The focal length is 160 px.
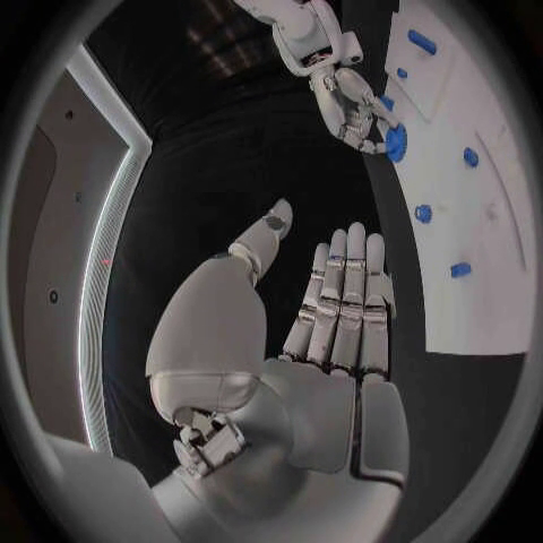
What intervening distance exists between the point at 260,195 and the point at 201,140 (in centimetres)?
62.9

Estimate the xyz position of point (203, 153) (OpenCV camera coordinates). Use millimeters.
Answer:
(-433, -573, 775)

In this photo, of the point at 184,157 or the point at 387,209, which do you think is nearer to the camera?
the point at 387,209

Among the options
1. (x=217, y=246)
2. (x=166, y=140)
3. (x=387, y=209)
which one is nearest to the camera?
(x=387, y=209)

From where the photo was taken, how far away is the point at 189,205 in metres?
0.681

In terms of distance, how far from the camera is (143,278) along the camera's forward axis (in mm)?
612

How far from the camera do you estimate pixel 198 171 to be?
738 mm

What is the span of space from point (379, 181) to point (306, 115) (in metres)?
0.687

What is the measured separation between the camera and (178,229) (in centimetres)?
65.4

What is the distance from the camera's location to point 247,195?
640mm

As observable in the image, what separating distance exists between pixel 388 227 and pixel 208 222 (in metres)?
0.658

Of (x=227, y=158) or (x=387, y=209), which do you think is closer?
(x=387, y=209)

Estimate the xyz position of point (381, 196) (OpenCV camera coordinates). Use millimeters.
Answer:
(263, -146, 306)

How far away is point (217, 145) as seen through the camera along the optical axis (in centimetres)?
77.0

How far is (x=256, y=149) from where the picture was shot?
702 millimetres

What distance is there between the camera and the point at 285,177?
626mm

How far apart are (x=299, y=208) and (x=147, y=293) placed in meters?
0.763

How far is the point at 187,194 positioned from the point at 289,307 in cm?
69.3

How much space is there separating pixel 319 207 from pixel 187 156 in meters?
0.866

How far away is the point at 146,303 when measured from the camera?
0.578 meters

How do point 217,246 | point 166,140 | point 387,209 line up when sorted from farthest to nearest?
point 166,140 > point 217,246 > point 387,209

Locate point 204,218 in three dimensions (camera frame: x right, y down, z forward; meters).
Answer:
(-0.319, -0.190, 0.645)
